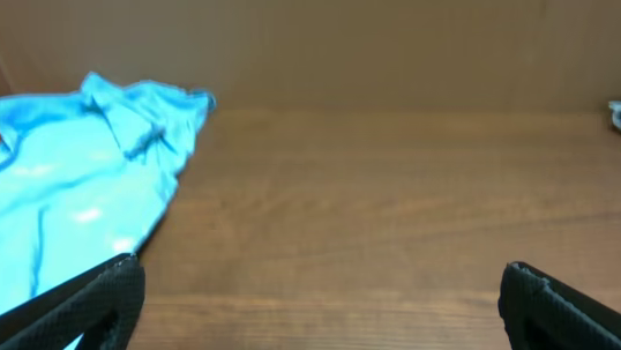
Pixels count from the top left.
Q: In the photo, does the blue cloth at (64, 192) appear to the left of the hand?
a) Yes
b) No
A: a) Yes
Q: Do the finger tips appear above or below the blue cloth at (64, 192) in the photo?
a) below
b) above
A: a) below
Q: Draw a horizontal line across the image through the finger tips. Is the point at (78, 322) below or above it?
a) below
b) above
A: a) below
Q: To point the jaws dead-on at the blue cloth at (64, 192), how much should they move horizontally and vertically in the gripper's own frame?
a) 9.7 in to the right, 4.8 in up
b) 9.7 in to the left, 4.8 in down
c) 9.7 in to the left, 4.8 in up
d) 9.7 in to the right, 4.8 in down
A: b) 9.7 in to the left, 4.8 in down
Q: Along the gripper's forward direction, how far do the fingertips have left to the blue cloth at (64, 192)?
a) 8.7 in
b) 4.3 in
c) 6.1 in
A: a) 8.7 in
